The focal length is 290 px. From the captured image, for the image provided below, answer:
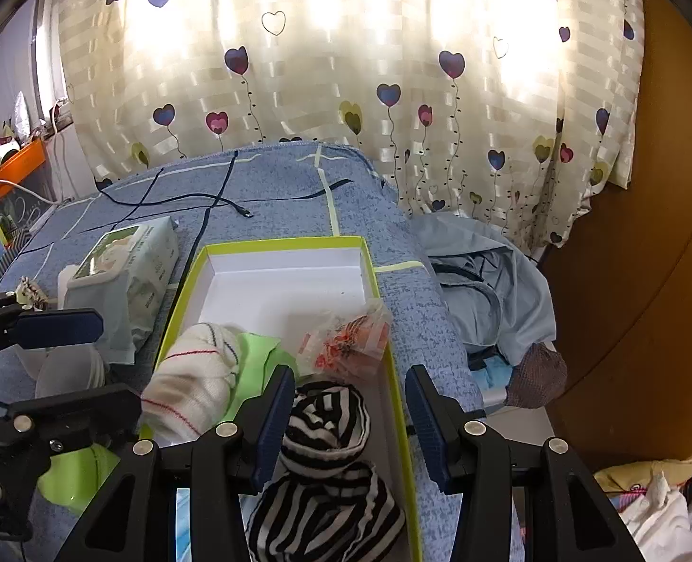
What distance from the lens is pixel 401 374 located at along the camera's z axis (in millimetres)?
195

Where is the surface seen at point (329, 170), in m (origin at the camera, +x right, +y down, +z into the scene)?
(-0.025, -0.171, 0.433)

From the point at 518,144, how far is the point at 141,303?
735 mm

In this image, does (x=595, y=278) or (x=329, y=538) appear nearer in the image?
(x=329, y=538)

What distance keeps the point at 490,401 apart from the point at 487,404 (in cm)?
1.2

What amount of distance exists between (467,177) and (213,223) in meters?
0.577

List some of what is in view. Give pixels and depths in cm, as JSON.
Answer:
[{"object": "green-rimmed white box", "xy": [283, 276], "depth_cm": 26.8}, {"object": "blue garment", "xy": [487, 285], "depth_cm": 57.1}, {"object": "green cloth", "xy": [254, 361], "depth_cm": 17.3}]

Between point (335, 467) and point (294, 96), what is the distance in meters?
0.571

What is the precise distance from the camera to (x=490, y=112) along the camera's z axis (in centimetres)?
49.0

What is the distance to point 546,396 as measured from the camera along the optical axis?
492mm

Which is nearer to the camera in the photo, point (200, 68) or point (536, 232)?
point (200, 68)

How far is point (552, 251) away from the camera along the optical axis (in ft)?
2.490

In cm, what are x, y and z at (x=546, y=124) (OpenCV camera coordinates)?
(46.3, -37.4, 49.1)

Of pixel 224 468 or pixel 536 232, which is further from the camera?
pixel 536 232

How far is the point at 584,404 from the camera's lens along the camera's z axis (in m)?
0.598

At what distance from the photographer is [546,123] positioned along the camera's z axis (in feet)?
1.603

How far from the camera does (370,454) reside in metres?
0.149

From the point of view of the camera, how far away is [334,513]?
10.9 cm
